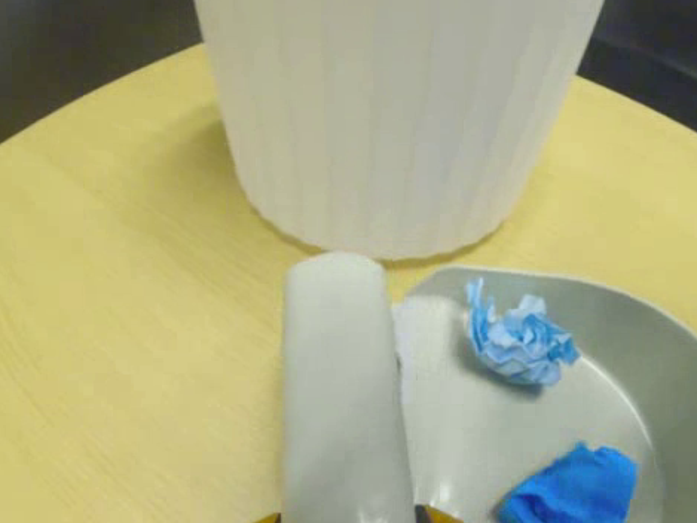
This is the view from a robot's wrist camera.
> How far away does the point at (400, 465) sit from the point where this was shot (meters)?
0.117 meters
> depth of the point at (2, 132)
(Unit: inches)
13.2 inches
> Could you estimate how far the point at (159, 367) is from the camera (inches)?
8.4 inches
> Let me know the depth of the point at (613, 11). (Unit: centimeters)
46.8 centimeters
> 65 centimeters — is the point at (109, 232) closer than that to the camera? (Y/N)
Y
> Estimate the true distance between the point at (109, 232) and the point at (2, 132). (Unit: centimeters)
21.0 centimeters
